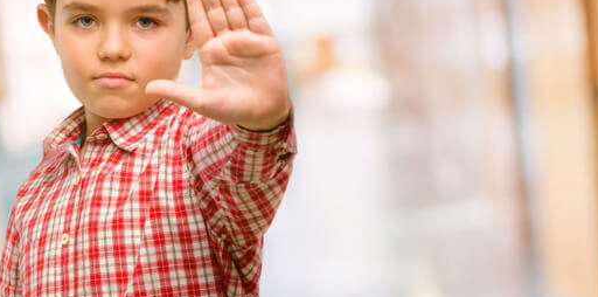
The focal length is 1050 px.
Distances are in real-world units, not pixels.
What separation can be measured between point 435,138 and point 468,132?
3.46 meters

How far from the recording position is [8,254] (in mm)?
957

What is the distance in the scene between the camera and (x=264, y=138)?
0.85m

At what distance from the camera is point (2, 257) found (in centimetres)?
97

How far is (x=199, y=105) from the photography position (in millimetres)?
790

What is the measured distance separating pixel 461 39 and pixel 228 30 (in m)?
7.68

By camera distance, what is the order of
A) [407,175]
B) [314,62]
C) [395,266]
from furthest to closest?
[314,62], [407,175], [395,266]

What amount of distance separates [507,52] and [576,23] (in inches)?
84.0

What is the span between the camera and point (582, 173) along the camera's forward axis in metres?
4.56

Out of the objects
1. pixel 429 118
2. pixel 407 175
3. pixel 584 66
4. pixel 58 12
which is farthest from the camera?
pixel 429 118

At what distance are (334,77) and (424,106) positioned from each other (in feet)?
66.8

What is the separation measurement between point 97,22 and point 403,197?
8444 mm

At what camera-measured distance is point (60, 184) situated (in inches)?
37.3

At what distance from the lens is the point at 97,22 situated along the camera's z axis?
34.2 inches

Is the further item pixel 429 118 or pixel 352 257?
pixel 429 118

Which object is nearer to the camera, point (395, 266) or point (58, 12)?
point (58, 12)

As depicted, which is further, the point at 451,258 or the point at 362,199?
the point at 362,199

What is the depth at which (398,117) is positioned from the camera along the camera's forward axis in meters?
18.2

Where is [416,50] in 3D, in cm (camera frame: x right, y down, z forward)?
(155, -129, 1385)

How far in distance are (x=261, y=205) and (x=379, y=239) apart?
20.7 ft

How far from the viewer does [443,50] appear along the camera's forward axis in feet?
32.7

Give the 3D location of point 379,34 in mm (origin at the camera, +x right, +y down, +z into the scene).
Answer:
(1732, -2464, 22669)

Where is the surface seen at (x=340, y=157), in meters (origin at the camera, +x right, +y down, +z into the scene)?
(0.51, 0.11, 12.87)
